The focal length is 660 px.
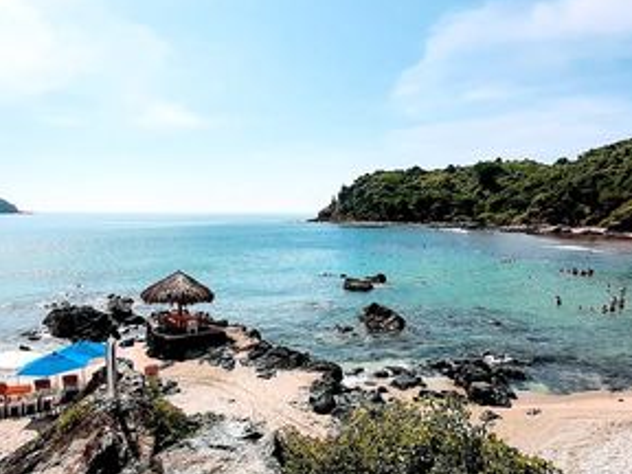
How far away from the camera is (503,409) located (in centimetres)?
2199

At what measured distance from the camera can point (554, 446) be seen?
1795 cm

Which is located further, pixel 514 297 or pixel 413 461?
pixel 514 297

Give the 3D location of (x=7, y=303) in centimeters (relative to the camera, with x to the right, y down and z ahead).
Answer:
(-2465, 539, 5184)

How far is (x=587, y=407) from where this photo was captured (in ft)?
72.2

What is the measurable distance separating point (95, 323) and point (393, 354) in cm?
1794

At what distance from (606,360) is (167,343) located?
20.2 metres

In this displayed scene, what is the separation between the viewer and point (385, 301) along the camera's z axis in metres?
48.5

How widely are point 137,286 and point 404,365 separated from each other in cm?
3929

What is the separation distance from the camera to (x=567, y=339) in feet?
114

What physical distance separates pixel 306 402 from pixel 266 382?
3.14 metres

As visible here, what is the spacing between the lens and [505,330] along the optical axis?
37097 mm

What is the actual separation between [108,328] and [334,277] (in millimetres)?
30830

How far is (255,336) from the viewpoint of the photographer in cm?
3318

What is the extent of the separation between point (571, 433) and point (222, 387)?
40.4 feet

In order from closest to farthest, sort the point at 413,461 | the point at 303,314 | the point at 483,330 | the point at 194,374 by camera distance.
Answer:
the point at 413,461 < the point at 194,374 < the point at 483,330 < the point at 303,314

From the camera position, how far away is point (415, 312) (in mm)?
43570

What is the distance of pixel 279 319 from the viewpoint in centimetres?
4312

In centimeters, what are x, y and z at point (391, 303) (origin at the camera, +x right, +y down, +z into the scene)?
(545, 488, 4731)

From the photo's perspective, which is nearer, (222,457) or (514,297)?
(222,457)

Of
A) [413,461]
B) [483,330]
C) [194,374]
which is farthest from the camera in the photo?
[483,330]

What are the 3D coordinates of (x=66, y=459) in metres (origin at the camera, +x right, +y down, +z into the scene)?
(-3.97, 3.56, 10.28)

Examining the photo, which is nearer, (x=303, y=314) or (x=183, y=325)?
(x=183, y=325)
